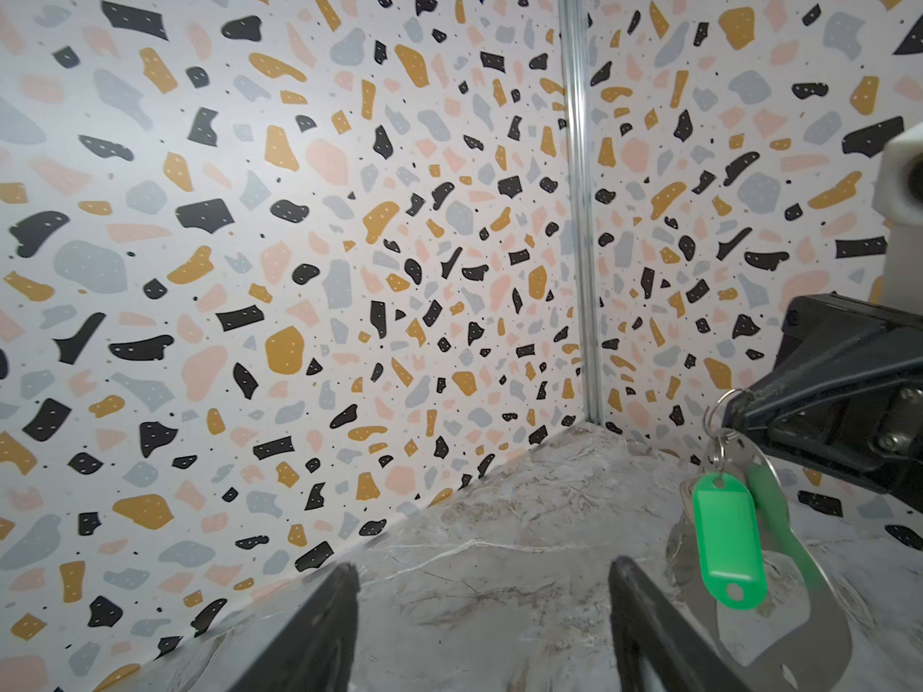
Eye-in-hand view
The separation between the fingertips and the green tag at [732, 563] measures 10cm.
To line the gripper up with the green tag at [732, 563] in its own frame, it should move 9cm to the right and 4cm down.
